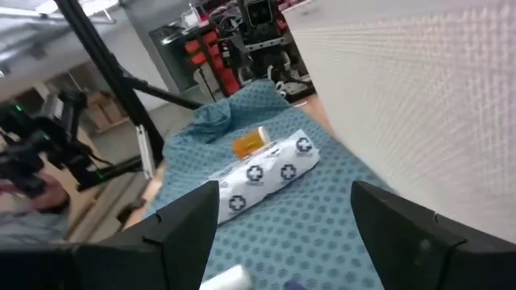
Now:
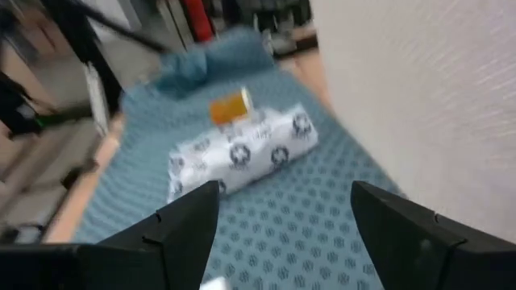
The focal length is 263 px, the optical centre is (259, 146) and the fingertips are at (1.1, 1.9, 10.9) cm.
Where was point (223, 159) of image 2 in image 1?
[241, 178]
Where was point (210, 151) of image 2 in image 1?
[231, 173]
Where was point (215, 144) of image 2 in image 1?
[235, 169]
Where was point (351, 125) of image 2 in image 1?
[350, 143]
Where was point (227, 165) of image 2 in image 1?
[244, 182]
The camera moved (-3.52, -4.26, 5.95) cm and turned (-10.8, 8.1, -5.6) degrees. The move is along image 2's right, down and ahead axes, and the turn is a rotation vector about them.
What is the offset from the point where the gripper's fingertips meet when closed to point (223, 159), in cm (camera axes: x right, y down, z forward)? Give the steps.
Match in image 1: (241, 178)
Lens distortion: small
Corrected for the turn = (241, 178) rotated by (10.8, -8.1, 5.6) degrees = (202, 125)
Parallax in y = 125 - 159 = -34 px
Pixels from centre = 125 - 146 = -21 px
Depth = (focal length * move down - pixels from centre * move ahead) / parallax = (263 * (-4.26) - (-21) * 5.95) / (-34) = (-1120.38 - (-124.95)) / (-34) = -995.43 / (-34) = 29.3 cm
Right of the camera = (x - centre x) * depth / focal length = (223 - 259) * 29.3 / 263 = -4.0 cm
Down from the camera = (y - centre y) * depth / focal length = (159 - 146) * 29.3 / 263 = 1.4 cm
From the fingertips = (right, down, depth) - fingertips = (-4.0, 1.4, 29.3) - (1.1, 1.9, 10.9) = (-5.1, -0.5, 18.4) cm
Would closing now pinch that exact spot? no
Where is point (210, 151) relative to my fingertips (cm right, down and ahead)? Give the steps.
Match in image 1: (231, 173)
Lens distortion: small
Corrected for the turn = (231, 173) rotated by (10.8, -8.1, 5.6) degrees = (192, 119)
Parallax in y = 119 - 151 = -32 px
Pixels from centre = 119 - 146 = -27 px
Depth = (focal length * move down - pixels from centre * move ahead) / parallax = (263 * (-4.26) - (-27) * 5.95) / (-32) = (-1120.38 - (-160.65)) / (-32) = -959.73 / (-32) = 30.0 cm
Right of the camera = (x - centre x) * depth / focal length = (210 - 259) * 30.0 / 263 = -5.6 cm
Down from the camera = (y - centre y) * depth / focal length = (151 - 146) * 30.0 / 263 = 0.6 cm
From the fingertips = (right, down, depth) - fingertips = (-5.6, 0.6, 30.0) - (1.1, 1.9, 10.9) = (-6.7, -1.3, 19.1) cm
Would closing now pinch that exact spot? no
